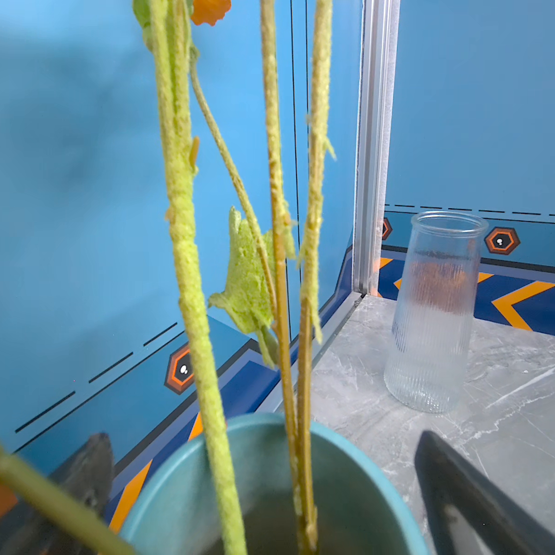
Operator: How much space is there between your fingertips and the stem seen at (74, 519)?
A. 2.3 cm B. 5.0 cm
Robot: B
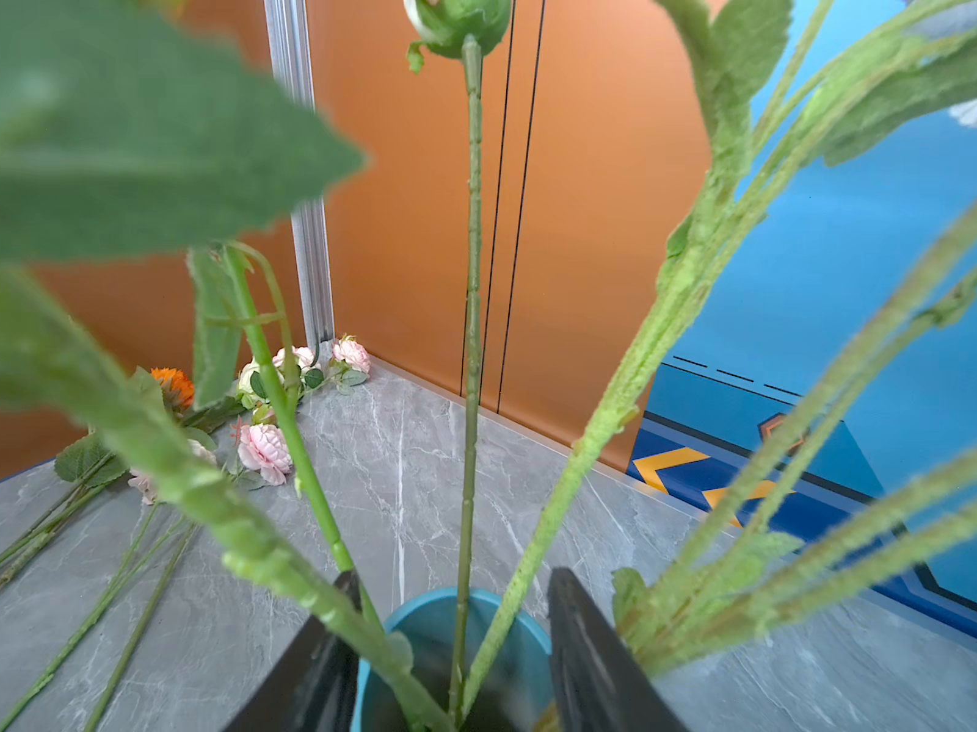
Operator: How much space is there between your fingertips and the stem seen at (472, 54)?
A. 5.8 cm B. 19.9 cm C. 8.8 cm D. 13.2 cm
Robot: D
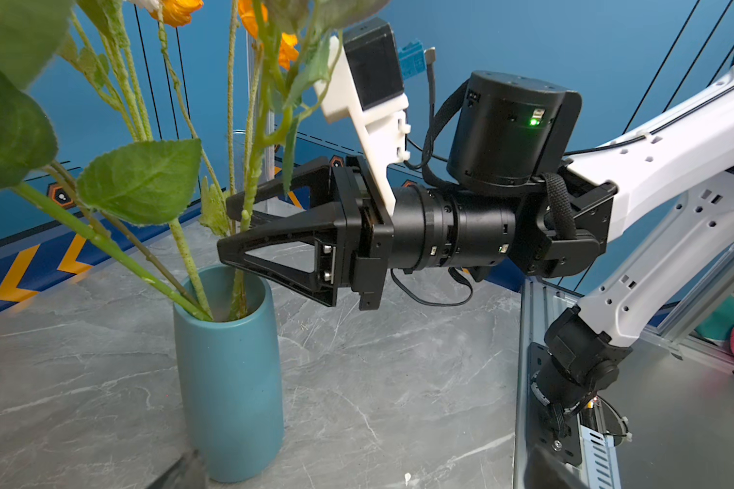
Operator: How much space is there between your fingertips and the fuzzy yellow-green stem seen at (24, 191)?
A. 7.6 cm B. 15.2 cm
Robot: B
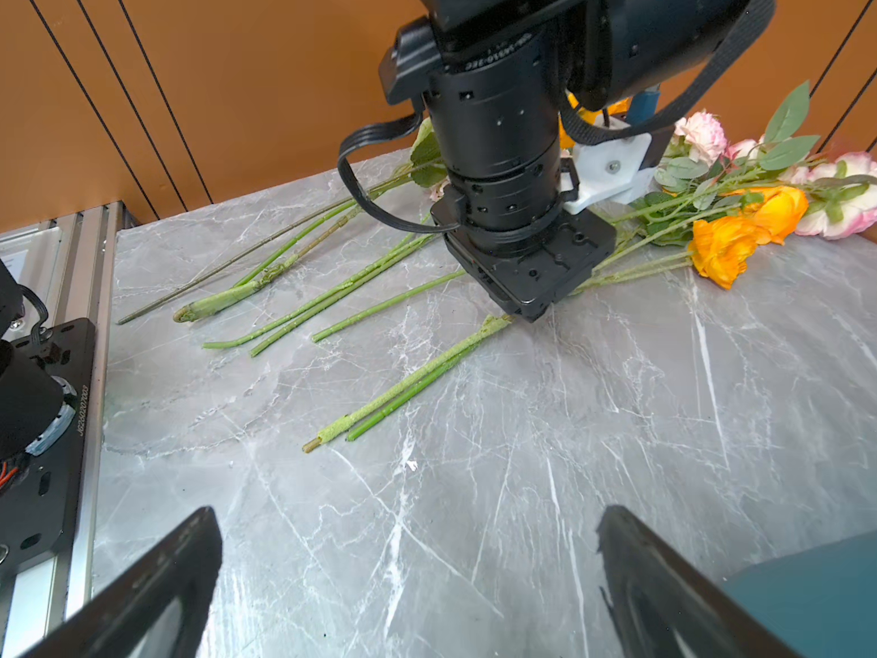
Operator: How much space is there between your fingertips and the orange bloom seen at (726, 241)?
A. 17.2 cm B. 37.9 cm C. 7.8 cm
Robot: B
